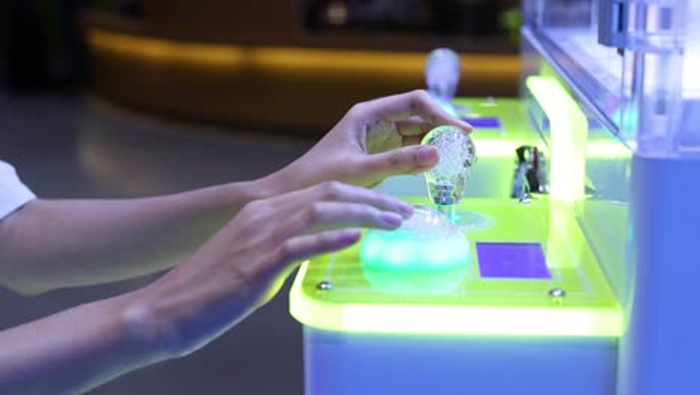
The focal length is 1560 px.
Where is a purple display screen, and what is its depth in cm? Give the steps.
Pixel: (512, 261)
Edges: (479, 258), (546, 264)
Size in the image = √((546 − 479)² + (264 − 258)²) = 67 px
Real size ≈ 5.8 cm
Distance = focal length × real size / size in the image = 1560 × 5.8 / 67 = 135.0 cm
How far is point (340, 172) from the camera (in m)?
1.376
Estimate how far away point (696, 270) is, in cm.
116.5
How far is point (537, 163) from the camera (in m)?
1.699
